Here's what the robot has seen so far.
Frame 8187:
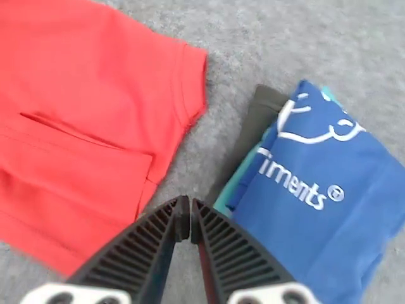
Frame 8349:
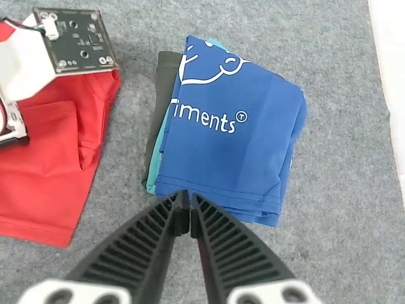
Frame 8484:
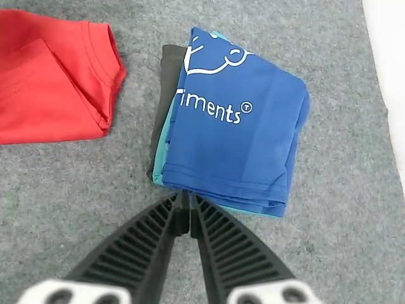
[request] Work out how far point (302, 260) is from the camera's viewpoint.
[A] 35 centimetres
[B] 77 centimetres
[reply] [A] 35 centimetres
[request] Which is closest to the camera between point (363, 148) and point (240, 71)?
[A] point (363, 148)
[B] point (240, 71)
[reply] [B] point (240, 71)
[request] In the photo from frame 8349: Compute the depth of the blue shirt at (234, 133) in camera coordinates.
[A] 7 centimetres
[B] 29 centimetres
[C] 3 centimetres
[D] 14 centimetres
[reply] [B] 29 centimetres
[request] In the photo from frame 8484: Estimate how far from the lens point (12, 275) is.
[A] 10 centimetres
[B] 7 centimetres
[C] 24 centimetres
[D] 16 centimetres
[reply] [C] 24 centimetres
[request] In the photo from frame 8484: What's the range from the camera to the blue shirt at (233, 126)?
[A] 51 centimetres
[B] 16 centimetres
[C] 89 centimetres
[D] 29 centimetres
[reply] [D] 29 centimetres
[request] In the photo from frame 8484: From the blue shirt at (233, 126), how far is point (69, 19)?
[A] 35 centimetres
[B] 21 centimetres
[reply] [B] 21 centimetres
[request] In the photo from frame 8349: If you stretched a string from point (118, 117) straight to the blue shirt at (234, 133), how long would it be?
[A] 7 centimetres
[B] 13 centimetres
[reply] [B] 13 centimetres
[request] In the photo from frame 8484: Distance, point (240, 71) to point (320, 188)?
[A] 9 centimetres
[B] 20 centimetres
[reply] [B] 20 centimetres
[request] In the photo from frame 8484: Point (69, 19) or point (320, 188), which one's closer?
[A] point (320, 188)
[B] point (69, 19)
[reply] [B] point (69, 19)
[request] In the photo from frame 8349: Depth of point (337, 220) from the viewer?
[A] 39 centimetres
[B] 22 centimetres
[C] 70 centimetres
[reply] [A] 39 centimetres
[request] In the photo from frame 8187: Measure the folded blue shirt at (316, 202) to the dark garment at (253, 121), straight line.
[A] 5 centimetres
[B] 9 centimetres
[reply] [B] 9 centimetres
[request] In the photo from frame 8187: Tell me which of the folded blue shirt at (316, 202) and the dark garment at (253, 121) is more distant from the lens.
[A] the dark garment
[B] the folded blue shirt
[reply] [A] the dark garment
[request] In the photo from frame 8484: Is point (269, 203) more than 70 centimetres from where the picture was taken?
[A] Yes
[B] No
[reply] [B] No
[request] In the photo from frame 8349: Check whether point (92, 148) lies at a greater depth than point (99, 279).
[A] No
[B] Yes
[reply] [B] Yes
